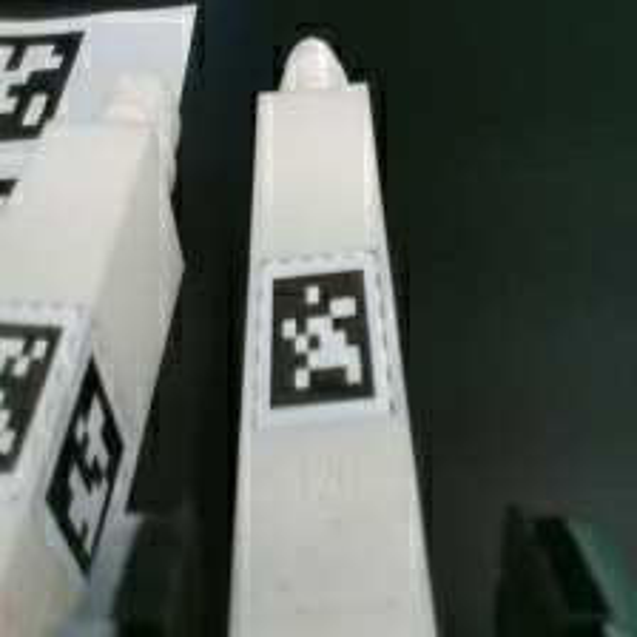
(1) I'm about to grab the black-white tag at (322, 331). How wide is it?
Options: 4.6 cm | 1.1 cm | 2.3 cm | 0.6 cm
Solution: 2.3 cm
